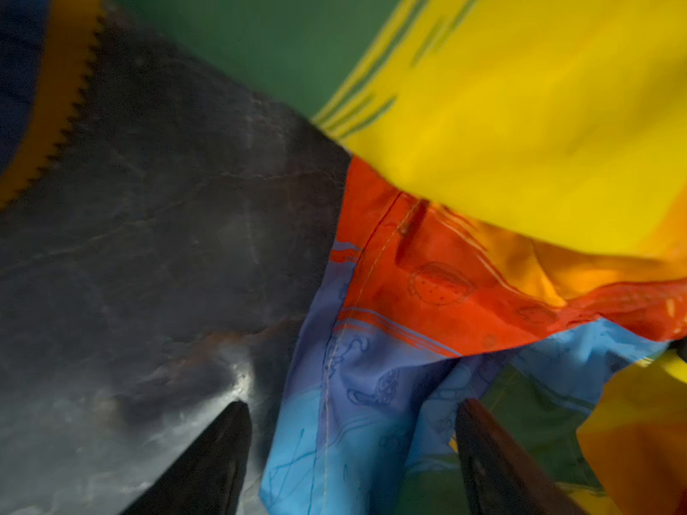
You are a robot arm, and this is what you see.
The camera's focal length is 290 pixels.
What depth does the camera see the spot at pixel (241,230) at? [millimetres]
Roughly 101 millimetres.
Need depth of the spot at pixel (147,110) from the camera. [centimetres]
The spot at pixel (147,110) sits about 8.3 centimetres away.
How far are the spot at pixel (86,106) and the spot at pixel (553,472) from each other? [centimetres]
Roughly 22.6 centimetres.
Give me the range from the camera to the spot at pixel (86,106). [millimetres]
Around 77 millimetres.
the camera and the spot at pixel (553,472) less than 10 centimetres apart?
no
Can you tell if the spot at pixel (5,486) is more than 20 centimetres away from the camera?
no
